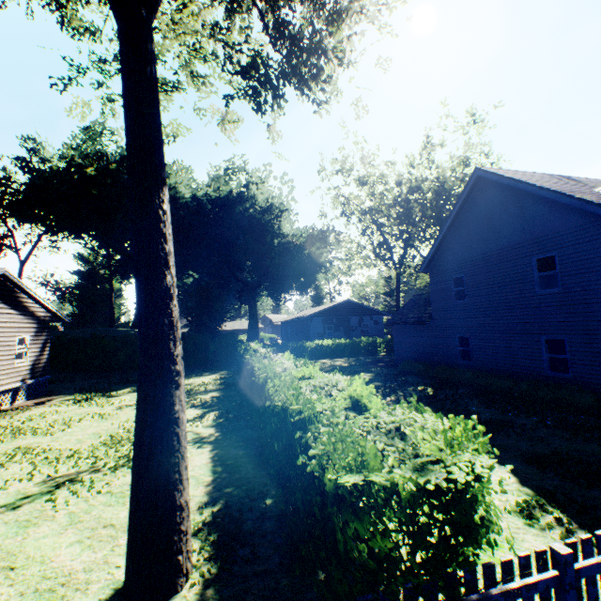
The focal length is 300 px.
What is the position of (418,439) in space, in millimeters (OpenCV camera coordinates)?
(997, 1172, 2543)

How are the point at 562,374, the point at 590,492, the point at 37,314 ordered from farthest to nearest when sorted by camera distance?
the point at 37,314, the point at 562,374, the point at 590,492

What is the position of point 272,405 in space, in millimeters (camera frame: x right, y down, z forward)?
(-541, 2044, 5867)

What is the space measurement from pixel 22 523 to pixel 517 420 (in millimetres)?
13247

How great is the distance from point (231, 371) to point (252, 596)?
2166 centimetres

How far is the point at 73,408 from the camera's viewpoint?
1417cm

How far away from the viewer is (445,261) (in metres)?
18.7

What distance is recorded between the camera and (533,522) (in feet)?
16.4

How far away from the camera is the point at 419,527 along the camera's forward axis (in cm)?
240

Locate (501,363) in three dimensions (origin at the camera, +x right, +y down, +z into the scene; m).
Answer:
(10.07, 3.17, 15.02)

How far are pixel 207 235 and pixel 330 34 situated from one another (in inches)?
1304

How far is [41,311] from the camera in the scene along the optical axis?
17922 mm

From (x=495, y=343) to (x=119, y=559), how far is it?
16779 mm

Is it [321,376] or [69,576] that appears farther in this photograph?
[321,376]

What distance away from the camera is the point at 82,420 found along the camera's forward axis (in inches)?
481

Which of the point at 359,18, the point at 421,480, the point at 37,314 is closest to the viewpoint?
the point at 421,480

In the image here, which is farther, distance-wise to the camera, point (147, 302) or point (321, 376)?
point (321, 376)

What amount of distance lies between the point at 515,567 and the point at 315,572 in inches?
118

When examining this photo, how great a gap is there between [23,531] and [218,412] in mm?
7341

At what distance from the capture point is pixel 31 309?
55.7 ft

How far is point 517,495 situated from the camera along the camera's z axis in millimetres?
5754

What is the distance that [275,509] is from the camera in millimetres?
5676

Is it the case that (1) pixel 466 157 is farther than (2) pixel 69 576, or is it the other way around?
(1) pixel 466 157
